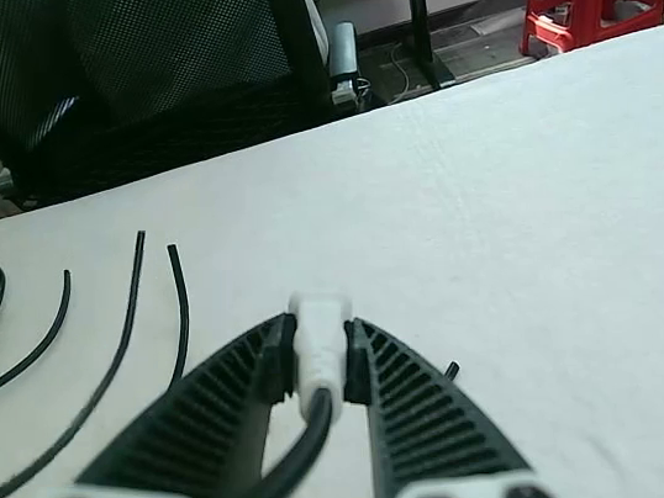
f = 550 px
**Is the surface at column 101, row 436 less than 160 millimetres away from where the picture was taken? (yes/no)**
No.

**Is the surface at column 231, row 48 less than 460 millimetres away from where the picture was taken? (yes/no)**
No.

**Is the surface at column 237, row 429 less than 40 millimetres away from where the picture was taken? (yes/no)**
No.

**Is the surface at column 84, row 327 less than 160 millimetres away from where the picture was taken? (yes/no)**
No.

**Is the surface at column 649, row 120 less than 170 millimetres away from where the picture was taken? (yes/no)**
No.

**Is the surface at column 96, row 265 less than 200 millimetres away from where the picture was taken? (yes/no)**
No.

